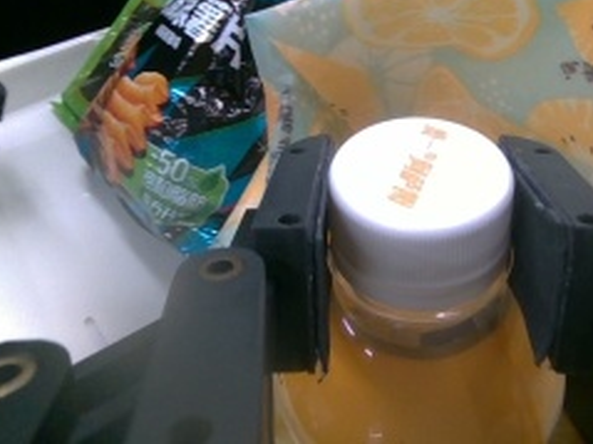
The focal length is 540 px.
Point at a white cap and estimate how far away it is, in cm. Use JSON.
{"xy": [420, 172], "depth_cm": 9.0}
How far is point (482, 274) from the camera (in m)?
0.086
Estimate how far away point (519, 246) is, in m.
0.089
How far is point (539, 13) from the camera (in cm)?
13.1
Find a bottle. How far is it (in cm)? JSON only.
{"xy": [435, 378], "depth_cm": 9.0}
